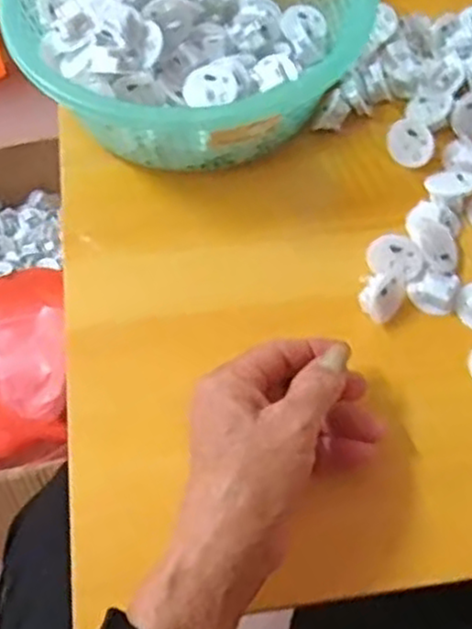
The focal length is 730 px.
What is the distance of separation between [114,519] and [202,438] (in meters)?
0.093

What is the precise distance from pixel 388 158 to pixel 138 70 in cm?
18.2

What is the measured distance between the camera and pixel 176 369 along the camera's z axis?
1.432 ft

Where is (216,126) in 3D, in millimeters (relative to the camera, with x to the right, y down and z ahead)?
(-12, -113, 435)

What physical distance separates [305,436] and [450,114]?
0.922 ft

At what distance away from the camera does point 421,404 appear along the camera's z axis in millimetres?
426

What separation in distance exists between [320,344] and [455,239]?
0.134 m

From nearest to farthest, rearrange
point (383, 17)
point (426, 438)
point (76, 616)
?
point (76, 616), point (426, 438), point (383, 17)

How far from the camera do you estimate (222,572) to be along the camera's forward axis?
310mm

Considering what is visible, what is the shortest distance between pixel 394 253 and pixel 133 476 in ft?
0.663

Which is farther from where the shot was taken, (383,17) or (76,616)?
(383,17)

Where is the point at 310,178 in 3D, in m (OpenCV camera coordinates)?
(0.050, -0.092, 0.493)

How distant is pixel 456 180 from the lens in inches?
18.81

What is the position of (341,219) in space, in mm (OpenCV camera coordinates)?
(69, -62, 479)

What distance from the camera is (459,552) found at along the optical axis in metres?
0.390

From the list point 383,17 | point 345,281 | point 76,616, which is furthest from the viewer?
point 383,17

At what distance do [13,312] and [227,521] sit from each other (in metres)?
0.604

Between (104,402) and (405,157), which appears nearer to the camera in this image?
(104,402)

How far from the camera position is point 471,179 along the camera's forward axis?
0.479m

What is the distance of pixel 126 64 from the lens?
1.433 ft

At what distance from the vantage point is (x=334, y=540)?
15.32 inches

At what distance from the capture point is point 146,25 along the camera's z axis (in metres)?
0.452
